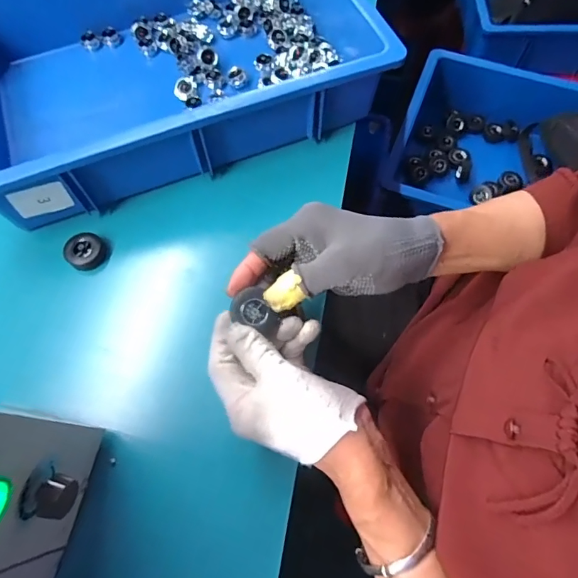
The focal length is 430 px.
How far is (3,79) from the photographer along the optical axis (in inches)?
20.97

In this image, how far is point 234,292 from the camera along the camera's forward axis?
0.340m

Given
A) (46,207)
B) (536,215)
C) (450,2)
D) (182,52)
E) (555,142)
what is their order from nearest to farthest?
(536,215) → (46,207) → (182,52) → (555,142) → (450,2)

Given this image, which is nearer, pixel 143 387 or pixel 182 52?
pixel 143 387

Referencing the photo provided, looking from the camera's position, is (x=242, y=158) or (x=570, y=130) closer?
(x=242, y=158)

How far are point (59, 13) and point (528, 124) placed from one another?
74.1 centimetres

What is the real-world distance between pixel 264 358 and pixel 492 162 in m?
0.645

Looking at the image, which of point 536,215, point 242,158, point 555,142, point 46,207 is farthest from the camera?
point 555,142

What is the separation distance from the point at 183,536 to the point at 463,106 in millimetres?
790

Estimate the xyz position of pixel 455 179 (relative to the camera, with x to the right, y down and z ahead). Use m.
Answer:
(0.285, -0.188, 0.738)

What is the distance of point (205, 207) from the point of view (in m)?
0.526

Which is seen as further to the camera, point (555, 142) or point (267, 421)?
point (555, 142)

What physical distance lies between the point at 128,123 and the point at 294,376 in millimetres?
391

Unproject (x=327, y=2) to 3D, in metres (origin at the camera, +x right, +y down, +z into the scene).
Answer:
(0.050, -0.375, 0.551)

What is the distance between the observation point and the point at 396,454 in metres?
0.386

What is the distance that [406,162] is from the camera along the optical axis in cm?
74.5

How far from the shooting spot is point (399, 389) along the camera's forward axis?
16.54 inches

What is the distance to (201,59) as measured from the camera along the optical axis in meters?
0.512

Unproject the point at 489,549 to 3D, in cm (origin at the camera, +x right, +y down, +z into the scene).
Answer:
(11.6, 15.2, 25.8)

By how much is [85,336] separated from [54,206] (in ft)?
0.458

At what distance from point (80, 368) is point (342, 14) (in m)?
0.522

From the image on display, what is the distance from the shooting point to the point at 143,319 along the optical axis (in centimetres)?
50.4

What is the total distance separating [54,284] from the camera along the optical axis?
456 mm
